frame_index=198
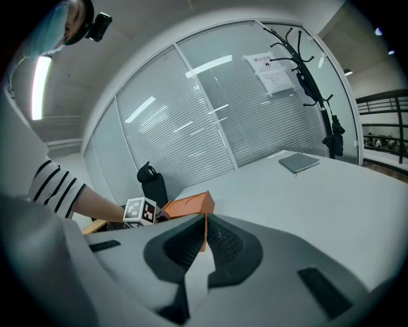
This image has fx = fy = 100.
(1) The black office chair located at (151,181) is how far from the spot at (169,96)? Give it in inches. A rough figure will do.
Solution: 34 inches
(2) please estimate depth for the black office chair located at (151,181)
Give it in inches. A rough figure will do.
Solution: 34 inches
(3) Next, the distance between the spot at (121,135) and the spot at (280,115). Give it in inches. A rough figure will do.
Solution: 72 inches
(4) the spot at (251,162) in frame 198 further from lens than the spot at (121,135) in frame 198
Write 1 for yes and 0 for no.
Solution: 0
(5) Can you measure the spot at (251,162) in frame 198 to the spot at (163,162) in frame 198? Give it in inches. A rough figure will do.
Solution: 35 inches
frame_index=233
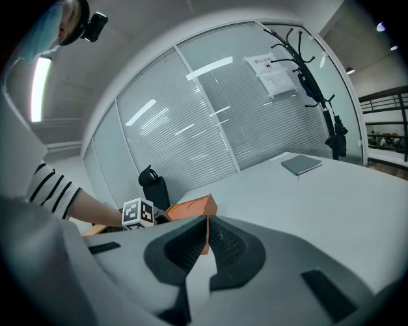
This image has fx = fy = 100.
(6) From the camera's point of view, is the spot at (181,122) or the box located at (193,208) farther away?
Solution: The spot at (181,122)
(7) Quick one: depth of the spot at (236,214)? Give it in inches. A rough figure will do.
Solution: 13 inches
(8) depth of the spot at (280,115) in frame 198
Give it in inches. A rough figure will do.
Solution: 27 inches
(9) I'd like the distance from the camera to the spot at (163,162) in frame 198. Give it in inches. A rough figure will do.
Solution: 39 inches
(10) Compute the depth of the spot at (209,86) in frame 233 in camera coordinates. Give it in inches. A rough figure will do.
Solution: 31 inches
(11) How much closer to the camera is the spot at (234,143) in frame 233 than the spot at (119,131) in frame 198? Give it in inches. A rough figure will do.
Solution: 8 inches
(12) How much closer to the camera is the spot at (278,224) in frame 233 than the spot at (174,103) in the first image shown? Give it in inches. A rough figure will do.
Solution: 24 inches
